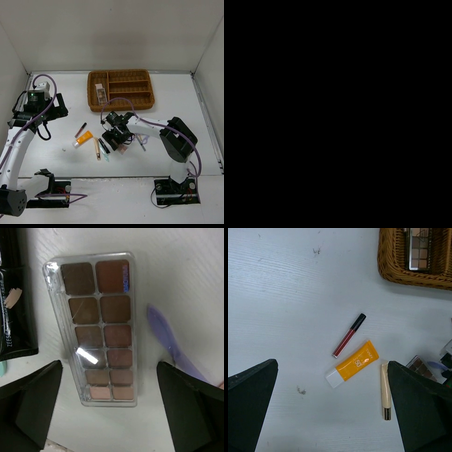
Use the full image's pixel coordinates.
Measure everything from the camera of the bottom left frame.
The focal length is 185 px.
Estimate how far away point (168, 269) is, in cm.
10.4
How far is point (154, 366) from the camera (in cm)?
14.8
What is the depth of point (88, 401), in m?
0.181
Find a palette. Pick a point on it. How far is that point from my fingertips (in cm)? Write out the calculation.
Where the fingertips would meet: at (108, 365), depth ≈ 14.9 cm
Palette: at (98, 328), depth ≈ 12.7 cm
Ahead = object depth − fingertip depth = 12.7 − 14.9 = -2.2 cm
Right of the fingertips ≈ -0.7 cm
Down from the fingertips ≈ -2.8 cm
Total distance = √(ahead² + right² + down²) = √((-2.2)² + (-0.7)² + (-2.8)²) = 3.6 cm
